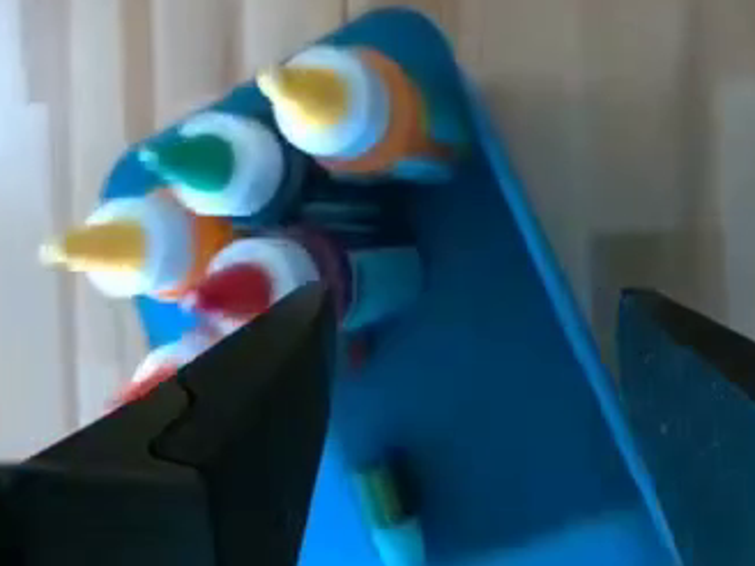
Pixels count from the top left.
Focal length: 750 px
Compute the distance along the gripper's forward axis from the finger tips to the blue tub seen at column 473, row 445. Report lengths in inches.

4.6 inches

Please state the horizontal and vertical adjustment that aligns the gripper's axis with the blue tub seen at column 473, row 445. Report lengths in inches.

right 0.3 inches and down 4.5 inches

